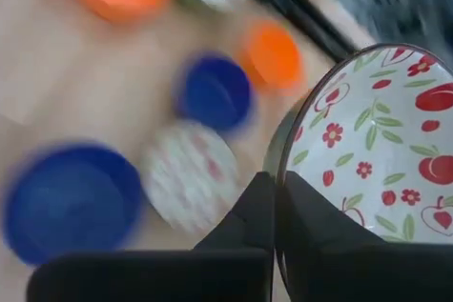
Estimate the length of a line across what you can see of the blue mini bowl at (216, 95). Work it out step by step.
True size ≈ 10.0 cm
Edges: (186, 79), (251, 106)
Size in the image = √((251 − 186)² + (106 − 79)²) = 70 px
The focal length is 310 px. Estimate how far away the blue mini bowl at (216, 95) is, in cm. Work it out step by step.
Depth = focal length × true size ÷ size in the image = 310 × 10.0 ÷ 70 = 44.3 cm
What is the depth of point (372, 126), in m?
0.161
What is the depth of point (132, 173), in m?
0.335
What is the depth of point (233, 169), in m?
0.426
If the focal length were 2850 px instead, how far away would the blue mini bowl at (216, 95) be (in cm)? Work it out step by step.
Depth = focal length × true size ÷ size in the image = 2850 × 10.0 ÷ 70 = 407.1 cm
